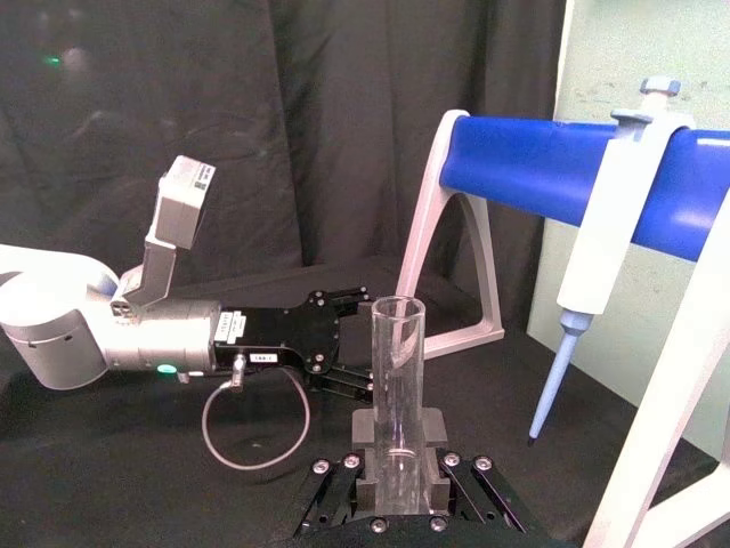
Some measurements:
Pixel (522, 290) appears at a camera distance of 946 millimetres.
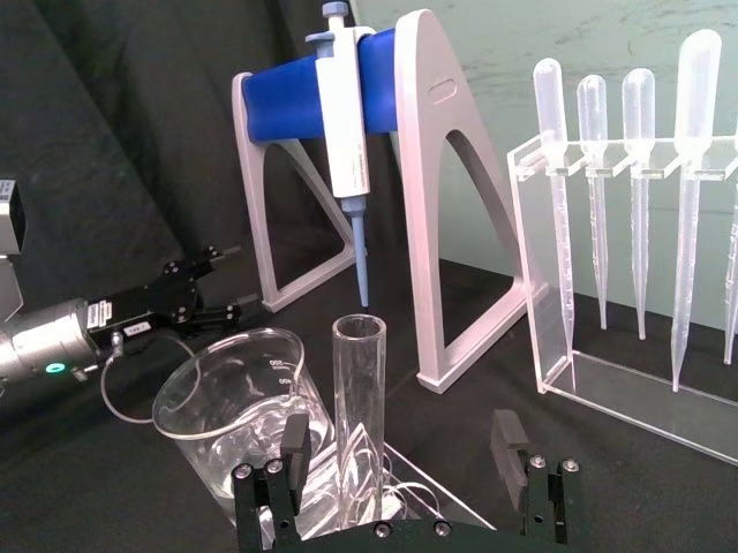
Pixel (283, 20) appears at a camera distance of 815 millimetres.
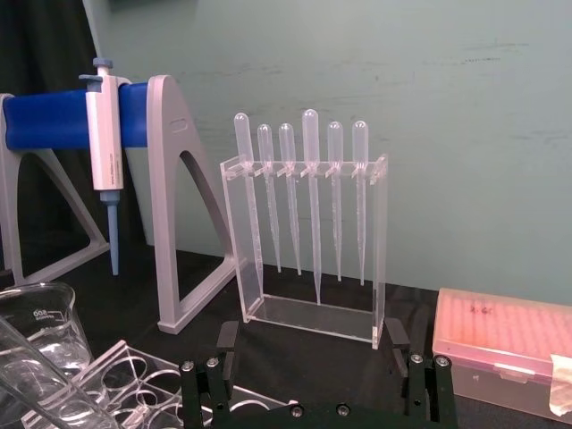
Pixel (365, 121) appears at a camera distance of 684 millimetres.
